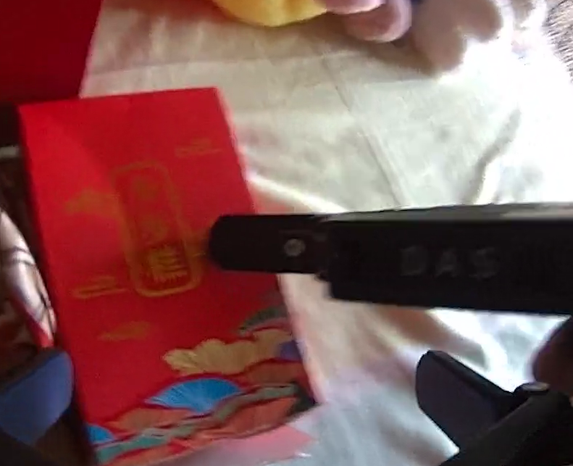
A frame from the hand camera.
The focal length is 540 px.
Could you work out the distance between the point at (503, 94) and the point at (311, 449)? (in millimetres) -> Close to 309 millimetres.
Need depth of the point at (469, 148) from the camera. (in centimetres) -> I'd estimate 34.6 centimetres.
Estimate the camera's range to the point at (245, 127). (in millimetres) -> Depth: 271 millimetres.
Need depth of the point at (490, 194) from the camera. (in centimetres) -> I'd estimate 33.8 centimetres.
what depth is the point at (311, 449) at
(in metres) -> Maybe 0.223 metres.
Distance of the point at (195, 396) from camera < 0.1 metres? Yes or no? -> No
